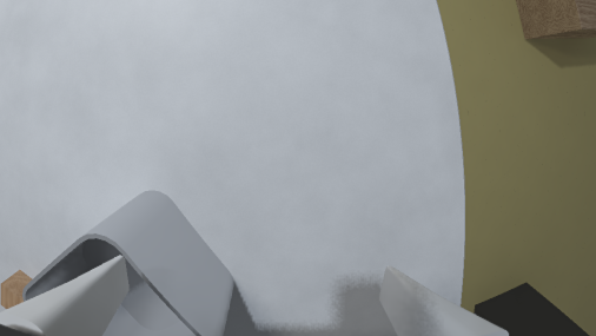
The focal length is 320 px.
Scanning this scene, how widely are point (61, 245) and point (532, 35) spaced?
145.4 cm

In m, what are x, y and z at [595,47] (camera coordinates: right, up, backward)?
(1.509, 0.580, -1.024)

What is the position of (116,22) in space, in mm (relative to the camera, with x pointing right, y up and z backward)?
(-119, 97, -171)

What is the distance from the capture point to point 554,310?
97.5 centimetres

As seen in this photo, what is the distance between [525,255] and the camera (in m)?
1.19

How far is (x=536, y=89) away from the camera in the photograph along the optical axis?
1039mm

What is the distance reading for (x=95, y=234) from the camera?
4.78 inches

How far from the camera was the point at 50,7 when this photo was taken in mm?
162

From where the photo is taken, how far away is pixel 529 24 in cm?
93.4

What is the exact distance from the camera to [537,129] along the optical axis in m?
1.07

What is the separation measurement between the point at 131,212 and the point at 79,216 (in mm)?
85

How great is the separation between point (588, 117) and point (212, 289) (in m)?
1.76

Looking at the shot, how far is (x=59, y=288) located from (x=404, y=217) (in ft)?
0.66

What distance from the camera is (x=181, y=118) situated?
18.8 cm

